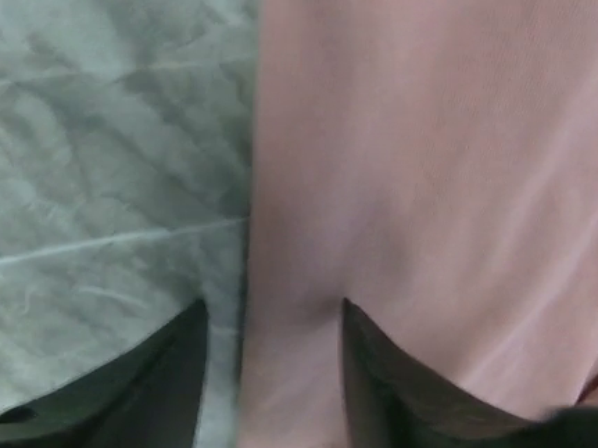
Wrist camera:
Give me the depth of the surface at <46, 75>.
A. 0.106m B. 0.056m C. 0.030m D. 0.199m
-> A
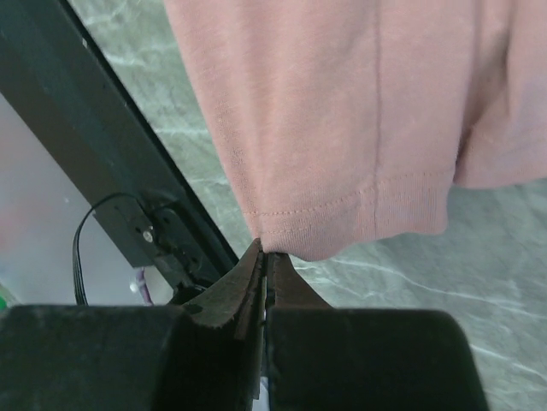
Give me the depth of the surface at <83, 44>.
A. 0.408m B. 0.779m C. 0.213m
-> C
